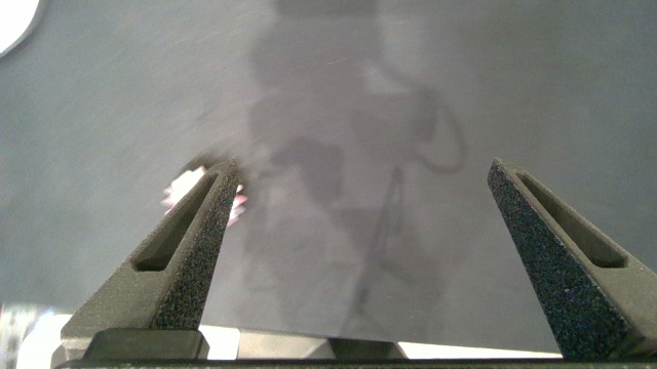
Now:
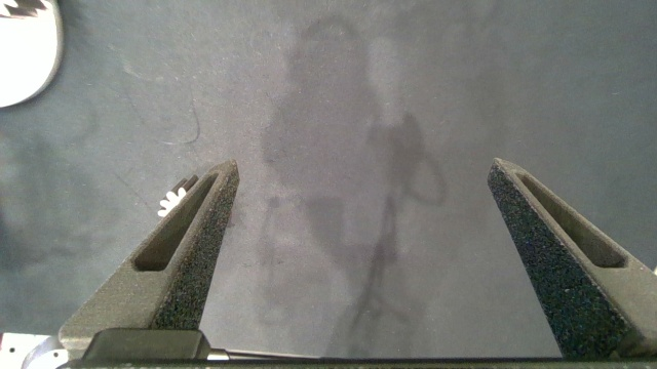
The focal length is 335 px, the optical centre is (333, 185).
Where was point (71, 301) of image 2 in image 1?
[70, 283]
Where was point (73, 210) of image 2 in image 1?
[65, 190]
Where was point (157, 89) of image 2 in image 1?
[158, 54]
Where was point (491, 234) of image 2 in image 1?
hidden
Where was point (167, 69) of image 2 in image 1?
[170, 28]
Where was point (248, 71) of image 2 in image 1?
[270, 34]
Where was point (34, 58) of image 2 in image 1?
out of view
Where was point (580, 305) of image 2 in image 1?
on the gripper
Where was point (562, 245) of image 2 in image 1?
on the gripper
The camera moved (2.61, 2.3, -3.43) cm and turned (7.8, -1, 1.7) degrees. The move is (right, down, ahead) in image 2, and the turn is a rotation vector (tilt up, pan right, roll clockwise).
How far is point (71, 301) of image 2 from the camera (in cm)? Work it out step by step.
Same point in image 1: (70, 283)
Lens distortion: small
With the camera's turn undone = (70, 283) rotated by (-7.8, 1, -1.7) degrees = (70, 341)
Shift in y = 341 - 301 = 40 px
Pixels from centre = 341 - 185 = 156 px
Depth = (focal length * move down - pixels from centre * move ahead) / shift = (335 * 2.3 - 156 * (-3.43)) / 40 = (770.5 - (-535.08)) / 40 = 1305.58 / 40 = 32.6 cm
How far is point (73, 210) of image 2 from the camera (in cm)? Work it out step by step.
Same point in image 1: (65, 190)
Lens distortion: small
With the camera's turn undone = (65, 190) rotated by (-7.8, 1, -1.7) degrees = (72, 244)
Shift in y = 244 - 210 = 34 px
Pixels from centre = 244 - 185 = 59 px
Depth = (focal length * move down - pixels from centre * move ahead) / shift = (335 * 2.3 - 59 * (-3.43)) / 34 = (770.5 - (-202.37)) / 34 = 972.87 / 34 = 28.6 cm
